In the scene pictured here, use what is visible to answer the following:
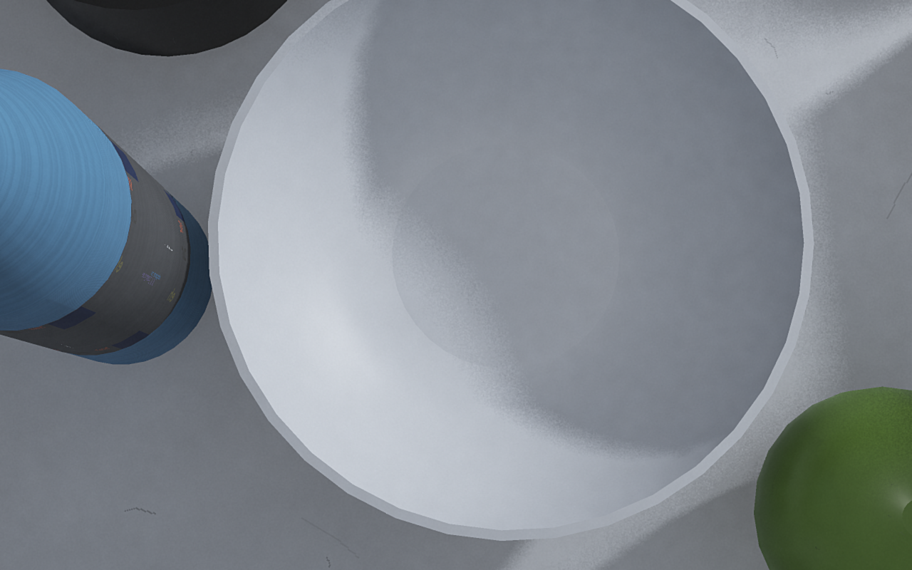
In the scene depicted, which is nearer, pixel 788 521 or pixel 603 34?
pixel 788 521

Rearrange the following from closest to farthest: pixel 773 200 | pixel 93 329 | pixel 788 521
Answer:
pixel 93 329 < pixel 788 521 < pixel 773 200

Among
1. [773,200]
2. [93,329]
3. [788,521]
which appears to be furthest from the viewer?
[773,200]

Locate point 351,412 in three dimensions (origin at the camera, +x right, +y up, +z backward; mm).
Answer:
(-33, -40, -427)

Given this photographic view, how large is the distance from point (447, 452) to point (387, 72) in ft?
0.41

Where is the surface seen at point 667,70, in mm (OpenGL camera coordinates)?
(67, 68, -436)

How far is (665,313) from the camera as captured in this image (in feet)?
1.46

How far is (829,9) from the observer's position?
46.6 cm

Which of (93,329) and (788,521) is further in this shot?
(788,521)

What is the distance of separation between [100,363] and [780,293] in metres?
0.22

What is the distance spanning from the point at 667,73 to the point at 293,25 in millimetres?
128

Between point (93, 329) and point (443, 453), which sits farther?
point (443, 453)

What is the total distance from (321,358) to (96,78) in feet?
0.41

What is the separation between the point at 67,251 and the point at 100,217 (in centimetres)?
1.2

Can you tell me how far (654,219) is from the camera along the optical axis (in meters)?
0.45

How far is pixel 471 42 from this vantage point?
0.45m

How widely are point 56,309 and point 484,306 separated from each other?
16.0cm

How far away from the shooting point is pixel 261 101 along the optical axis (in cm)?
41.7

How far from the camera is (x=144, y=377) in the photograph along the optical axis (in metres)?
0.45

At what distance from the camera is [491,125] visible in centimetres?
45.6

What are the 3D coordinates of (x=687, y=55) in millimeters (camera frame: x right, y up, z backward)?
(73, 72, -429)

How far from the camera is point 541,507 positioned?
41.0 cm

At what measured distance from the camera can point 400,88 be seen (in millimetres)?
448
